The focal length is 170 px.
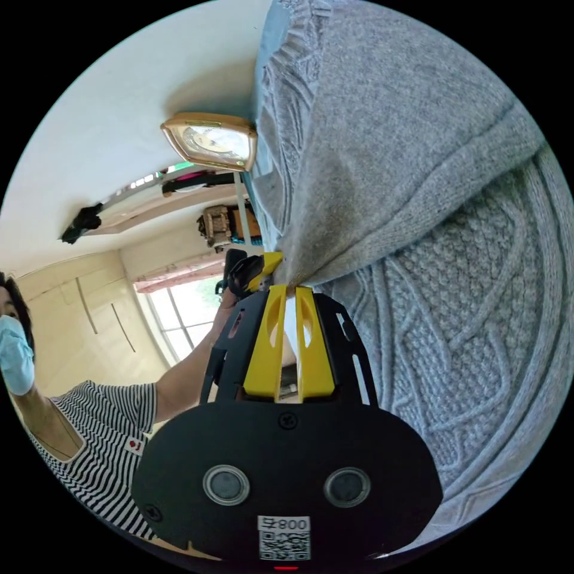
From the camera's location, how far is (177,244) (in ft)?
9.795

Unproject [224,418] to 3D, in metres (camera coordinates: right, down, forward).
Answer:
(-0.021, 0.042, 0.043)

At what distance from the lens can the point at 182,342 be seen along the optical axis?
3.984 metres

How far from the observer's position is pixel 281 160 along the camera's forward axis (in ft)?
0.815

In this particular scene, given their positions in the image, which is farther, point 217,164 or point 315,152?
point 217,164

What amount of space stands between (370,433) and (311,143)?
22.1 cm

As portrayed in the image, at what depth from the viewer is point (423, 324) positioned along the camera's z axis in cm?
9.1

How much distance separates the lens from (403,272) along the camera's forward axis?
10.2cm

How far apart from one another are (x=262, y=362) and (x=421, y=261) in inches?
4.27

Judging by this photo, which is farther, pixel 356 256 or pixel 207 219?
pixel 207 219

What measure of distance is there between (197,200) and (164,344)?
154.66 inches

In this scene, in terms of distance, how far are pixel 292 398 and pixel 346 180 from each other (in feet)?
17.189

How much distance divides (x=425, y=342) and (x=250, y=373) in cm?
11.4

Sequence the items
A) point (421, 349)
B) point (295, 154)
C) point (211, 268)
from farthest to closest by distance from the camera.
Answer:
point (211, 268)
point (295, 154)
point (421, 349)

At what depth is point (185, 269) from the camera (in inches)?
124.39

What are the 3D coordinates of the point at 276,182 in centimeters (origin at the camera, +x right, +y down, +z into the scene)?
(-2.8, -23.8, 32.3)

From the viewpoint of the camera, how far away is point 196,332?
3954 mm

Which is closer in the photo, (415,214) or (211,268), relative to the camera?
(415,214)

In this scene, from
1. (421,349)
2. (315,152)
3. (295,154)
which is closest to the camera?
(421,349)

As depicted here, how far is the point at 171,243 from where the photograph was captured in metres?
2.946

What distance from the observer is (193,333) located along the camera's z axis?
394.3cm

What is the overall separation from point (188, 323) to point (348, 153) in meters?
4.658

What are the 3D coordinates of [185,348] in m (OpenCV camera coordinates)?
(-2.958, 1.638, 4.065)
